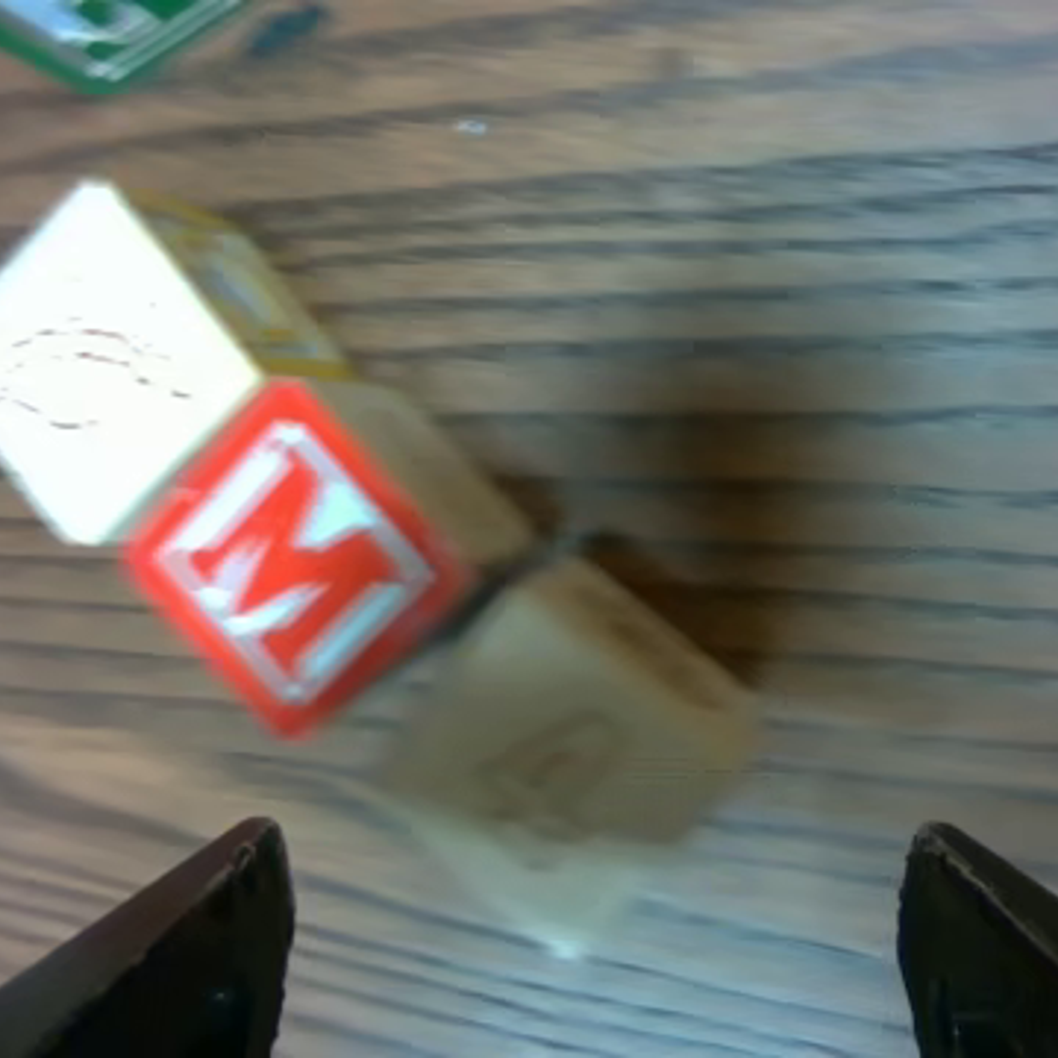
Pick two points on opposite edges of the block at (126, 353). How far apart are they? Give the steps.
Actual size ≈ 3.1 cm
Edges: (33, 232), (198, 446)
Apparent size = sqrt((198 - 33)^2 + (446 - 232)^2) = 270 px
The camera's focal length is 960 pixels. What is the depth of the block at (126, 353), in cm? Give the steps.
Distance from the camera = focal length * actual size / apparent size = 960 * 3.1 / 270 = 11.0 cm
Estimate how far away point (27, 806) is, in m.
0.147
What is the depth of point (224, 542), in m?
0.103
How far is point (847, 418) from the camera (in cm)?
11.8
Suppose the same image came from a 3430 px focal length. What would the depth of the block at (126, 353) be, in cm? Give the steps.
Distance from the camera = focal length * actual size / apparent size = 3430 * 3.1 / 270 = 39.4 cm
